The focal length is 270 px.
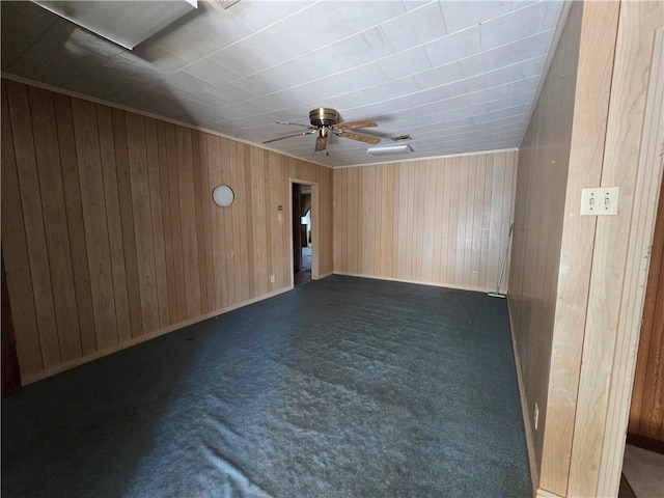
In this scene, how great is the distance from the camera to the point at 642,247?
97 cm

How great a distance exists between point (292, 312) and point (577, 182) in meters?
3.12

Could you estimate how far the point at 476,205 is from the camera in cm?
430

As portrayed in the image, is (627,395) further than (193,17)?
No

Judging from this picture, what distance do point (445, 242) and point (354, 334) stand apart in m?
2.64

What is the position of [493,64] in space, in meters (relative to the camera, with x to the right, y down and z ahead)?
(1.08, -1.24, 1.80)

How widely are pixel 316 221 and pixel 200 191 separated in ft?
8.00

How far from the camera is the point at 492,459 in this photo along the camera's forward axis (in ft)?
4.64

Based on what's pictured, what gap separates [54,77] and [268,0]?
1.88 meters

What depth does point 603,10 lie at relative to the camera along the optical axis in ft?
3.18

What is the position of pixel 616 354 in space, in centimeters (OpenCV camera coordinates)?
(110, 41, 104)

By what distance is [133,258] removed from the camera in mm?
2668

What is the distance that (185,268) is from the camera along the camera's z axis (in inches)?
123

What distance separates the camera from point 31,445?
4.95 feet

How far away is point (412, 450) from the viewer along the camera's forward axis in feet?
4.80

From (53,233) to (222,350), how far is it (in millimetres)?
1677

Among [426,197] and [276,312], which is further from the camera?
[426,197]

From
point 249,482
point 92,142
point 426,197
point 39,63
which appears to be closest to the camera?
point 249,482

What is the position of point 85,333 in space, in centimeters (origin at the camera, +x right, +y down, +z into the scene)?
(-219, 75, 238)

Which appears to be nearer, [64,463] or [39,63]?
[64,463]

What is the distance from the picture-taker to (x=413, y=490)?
126cm

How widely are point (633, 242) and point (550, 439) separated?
874 mm

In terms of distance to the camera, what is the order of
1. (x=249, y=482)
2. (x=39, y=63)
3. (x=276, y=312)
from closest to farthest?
1. (x=249, y=482)
2. (x=39, y=63)
3. (x=276, y=312)
